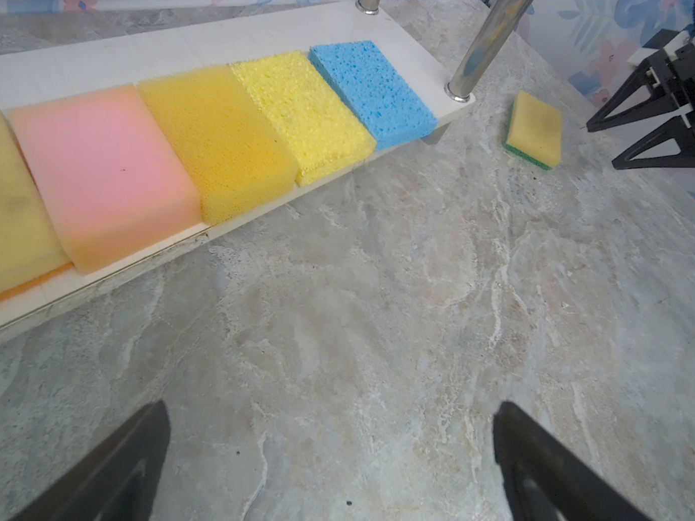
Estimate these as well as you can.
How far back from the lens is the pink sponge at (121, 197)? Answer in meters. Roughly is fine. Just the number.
0.19
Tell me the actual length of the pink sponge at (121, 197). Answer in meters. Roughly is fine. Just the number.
0.10
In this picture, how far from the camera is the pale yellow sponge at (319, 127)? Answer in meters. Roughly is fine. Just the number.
0.27
